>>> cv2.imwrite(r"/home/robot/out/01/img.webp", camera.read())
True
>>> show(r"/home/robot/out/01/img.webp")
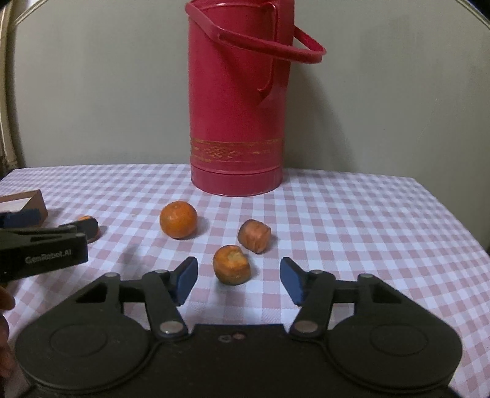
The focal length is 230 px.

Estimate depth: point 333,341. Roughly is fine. 5 cm
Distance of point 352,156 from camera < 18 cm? No
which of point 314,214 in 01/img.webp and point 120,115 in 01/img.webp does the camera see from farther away Point 120,115 in 01/img.webp
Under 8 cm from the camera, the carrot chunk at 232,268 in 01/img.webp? No
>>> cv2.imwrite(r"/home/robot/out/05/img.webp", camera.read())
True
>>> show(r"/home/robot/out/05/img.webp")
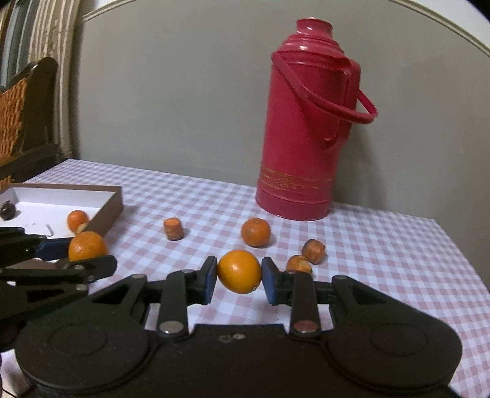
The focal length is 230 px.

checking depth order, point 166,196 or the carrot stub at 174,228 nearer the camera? The carrot stub at 174,228
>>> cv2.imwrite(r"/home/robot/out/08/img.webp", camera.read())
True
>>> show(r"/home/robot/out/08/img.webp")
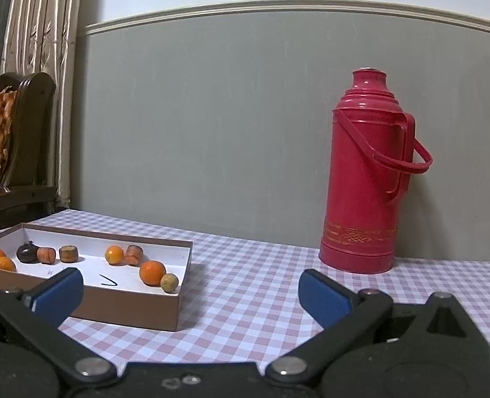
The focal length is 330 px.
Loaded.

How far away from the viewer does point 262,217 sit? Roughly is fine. 78 cm
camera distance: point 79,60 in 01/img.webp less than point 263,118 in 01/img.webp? No
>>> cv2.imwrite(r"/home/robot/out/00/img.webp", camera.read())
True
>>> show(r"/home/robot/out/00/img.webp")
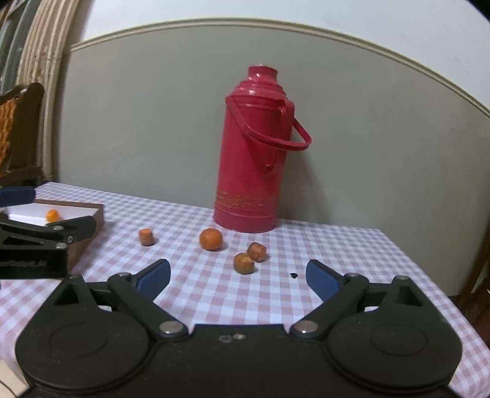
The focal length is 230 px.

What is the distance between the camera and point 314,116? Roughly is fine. 56 cm
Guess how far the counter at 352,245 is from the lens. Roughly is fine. 48 cm
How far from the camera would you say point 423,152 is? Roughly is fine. 53 cm
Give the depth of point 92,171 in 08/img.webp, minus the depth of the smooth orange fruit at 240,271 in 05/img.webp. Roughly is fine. 76 cm
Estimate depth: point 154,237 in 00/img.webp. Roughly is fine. 42 cm
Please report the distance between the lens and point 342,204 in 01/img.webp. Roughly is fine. 32 cm
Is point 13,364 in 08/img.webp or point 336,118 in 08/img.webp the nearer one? Point 13,364 in 08/img.webp
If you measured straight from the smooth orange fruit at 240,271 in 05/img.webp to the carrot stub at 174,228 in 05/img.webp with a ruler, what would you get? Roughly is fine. 20 cm
